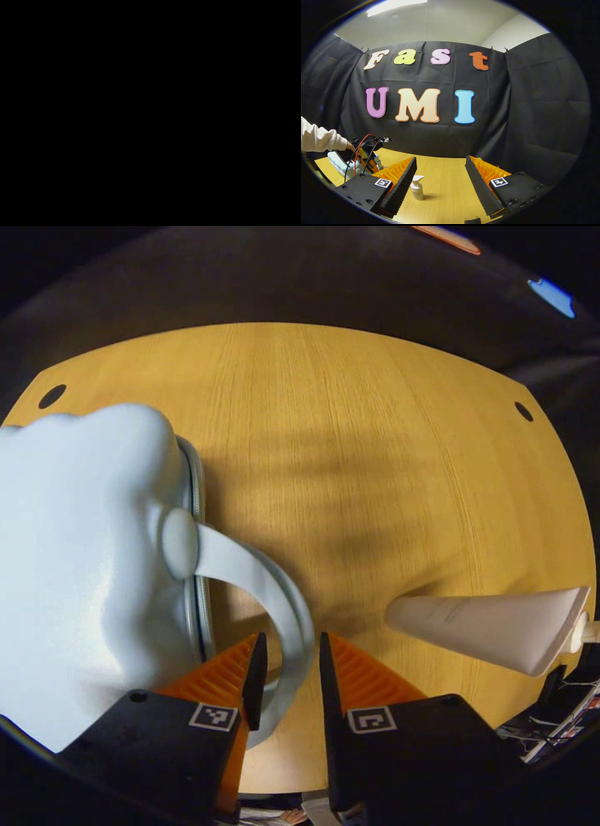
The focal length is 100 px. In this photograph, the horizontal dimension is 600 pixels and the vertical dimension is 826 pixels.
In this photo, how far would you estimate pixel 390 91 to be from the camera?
0.784 meters

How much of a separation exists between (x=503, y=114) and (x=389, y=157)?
1092 millimetres

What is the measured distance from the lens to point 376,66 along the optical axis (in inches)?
30.93

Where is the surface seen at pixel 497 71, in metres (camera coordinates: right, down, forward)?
(0.498, -0.479, 0.882)

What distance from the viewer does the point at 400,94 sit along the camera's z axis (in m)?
0.793

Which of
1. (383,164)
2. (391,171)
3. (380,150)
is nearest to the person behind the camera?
(391,171)

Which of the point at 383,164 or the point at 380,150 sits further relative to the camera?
the point at 380,150

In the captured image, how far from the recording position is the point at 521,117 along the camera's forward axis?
678 millimetres

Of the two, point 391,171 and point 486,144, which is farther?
point 486,144

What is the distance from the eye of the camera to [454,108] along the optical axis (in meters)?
0.830

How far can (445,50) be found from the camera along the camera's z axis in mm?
924

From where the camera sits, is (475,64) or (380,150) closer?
(380,150)

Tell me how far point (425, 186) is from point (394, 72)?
110.7 cm

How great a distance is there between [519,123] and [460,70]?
0.772 meters

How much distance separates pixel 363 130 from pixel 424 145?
2.305 feet

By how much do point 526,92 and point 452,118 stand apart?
0.699 metres

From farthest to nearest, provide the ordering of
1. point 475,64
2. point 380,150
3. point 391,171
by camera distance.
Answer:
1. point 475,64
2. point 380,150
3. point 391,171

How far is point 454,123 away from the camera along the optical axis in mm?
814

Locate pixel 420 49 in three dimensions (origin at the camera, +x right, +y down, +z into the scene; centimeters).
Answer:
(-32.4, -81.8, 89.8)

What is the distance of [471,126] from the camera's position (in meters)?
0.819

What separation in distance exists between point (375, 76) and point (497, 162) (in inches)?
65.43

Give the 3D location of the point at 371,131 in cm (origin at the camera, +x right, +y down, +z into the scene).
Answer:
(-78.2, 22.0, 74.1)

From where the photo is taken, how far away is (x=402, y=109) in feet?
2.572
